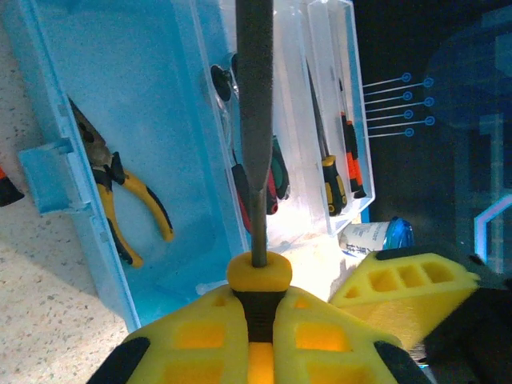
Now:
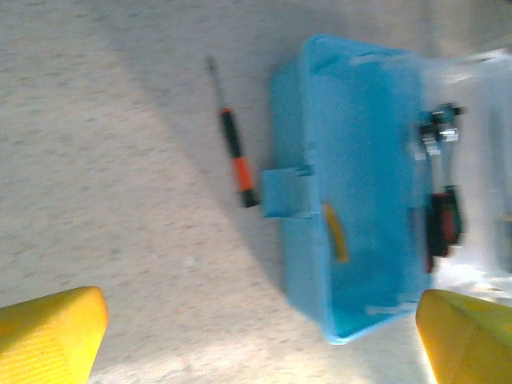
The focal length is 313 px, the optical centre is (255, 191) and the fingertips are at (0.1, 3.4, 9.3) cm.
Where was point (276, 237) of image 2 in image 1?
[69, 232]
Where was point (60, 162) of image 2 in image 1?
out of view
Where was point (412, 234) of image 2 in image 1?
[231, 197]
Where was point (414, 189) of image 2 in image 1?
[222, 147]
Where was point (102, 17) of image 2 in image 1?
out of view
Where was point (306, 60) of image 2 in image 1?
out of view
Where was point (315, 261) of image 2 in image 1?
[105, 260]
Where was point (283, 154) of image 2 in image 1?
[43, 123]
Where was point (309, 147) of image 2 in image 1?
[59, 114]
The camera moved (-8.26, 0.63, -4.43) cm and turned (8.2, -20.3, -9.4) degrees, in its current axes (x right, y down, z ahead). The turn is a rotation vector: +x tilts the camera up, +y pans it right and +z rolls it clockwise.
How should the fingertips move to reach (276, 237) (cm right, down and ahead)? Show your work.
Same point in image 1: (69, 232)
Lens distortion: small
With the camera's turn undone = (69, 232) rotated by (-8.2, 20.3, 9.4) degrees = (188, 251)
Shift in x = 188 − 276 = -88 px
Pixels from centre = 188 − 255 = -67 px
Depth = (focal length × move right − pixels from centre × move ahead) ÷ shift = (313 × (-8.26) − (-67) × (-4.43)) ÷ (-88) = (-2585.38 − 296.81) ÷ (-88) = -2882.19 ÷ (-88) = 32.8 cm
Right of the camera = (x − centre x) × depth ÷ focal length = (276 − 255) × 32.8 ÷ 313 = 2.2 cm
Down from the camera = (y − centre y) × depth ÷ focal length = (237 − 191) × 32.8 ÷ 313 = 4.8 cm
From the fingertips = (right, down, depth) − fingertips = (2.2, 4.8, 32.8) − (0.1, 3.4, 9.3) = (2.1, 1.4, 23.5) cm
If I closed now, would that point be between the fingertips? no
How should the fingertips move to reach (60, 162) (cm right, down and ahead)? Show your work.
Same point in image 1: out of view, so can't triangulate
Estimated depth ≈ 23.4 cm
Right of the camera ≈ -14.8 cm
Down from the camera ≈ -2.2 cm
From the fingertips = (right, down, depth) − fingertips = (-14.8, -2.2, 23.4) − (0.1, 3.4, 9.3) = (-14.9, -5.6, 14.1) cm
If I closed now, would that point be between the fingertips? no
